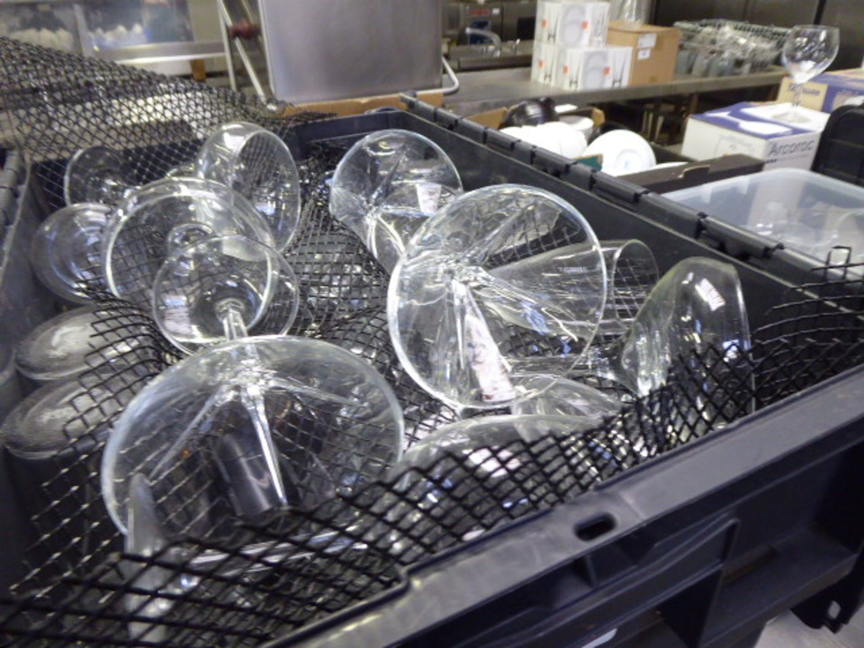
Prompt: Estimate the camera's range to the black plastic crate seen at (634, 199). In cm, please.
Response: 77.5 cm

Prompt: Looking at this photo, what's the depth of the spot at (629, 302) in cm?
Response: 75.6 cm

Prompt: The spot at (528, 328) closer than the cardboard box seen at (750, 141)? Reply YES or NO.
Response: YES

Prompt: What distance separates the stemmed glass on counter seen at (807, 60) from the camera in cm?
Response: 145.9 cm

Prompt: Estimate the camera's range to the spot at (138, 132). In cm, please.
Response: 96.0 cm

